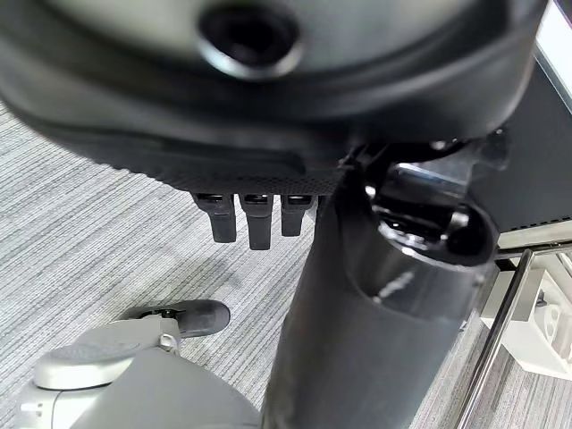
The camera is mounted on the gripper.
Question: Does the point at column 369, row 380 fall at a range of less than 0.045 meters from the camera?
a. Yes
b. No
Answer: b

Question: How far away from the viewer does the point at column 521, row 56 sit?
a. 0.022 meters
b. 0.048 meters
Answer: b

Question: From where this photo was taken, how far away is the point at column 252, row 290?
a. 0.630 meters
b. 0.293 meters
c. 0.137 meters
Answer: a

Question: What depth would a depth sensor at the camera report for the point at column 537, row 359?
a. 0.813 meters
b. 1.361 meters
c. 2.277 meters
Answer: a

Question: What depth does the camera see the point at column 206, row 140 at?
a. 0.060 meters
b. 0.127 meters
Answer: a

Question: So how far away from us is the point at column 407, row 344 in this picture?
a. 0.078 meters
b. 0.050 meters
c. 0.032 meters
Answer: a

